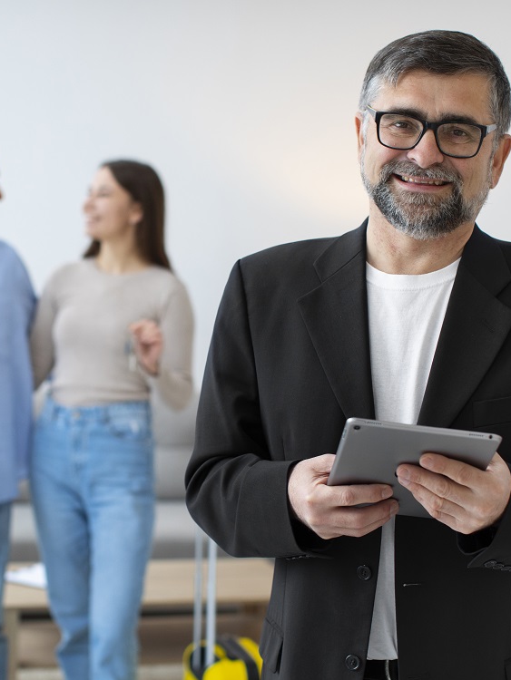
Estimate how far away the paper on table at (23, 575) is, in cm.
305.1
